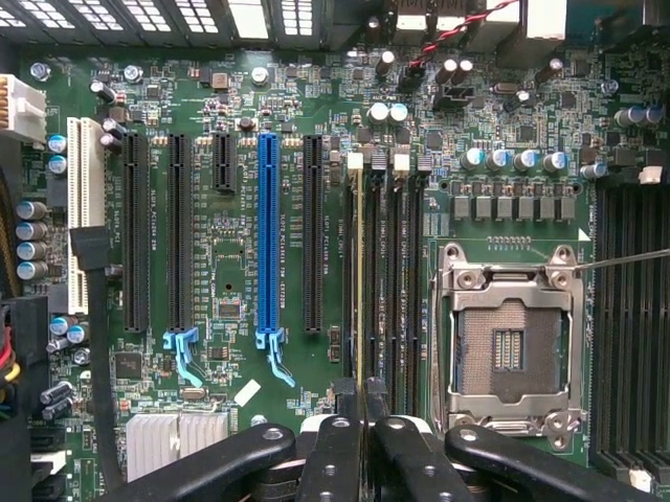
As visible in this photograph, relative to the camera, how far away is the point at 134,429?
186 mm

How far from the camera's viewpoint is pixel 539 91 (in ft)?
0.659

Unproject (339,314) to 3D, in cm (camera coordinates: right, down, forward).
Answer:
(0.3, 2.8, 19.8)

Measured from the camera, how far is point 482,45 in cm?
19.1

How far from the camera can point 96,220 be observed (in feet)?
0.604

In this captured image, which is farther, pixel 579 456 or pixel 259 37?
pixel 579 456

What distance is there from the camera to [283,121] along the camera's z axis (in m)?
0.195

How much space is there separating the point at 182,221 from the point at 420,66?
5.02 inches

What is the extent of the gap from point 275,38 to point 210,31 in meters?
0.028

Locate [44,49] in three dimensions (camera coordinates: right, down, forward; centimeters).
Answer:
(-13.4, -9.6, 18.8)

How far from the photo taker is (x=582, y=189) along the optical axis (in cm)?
20.3

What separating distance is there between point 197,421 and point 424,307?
0.392ft

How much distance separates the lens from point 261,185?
0.613 feet

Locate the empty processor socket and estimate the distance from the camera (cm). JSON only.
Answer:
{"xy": [513, 345], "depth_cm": 20.0}

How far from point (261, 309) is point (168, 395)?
0.063m

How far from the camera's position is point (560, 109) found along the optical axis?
0.661 ft

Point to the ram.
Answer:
(360, 273)
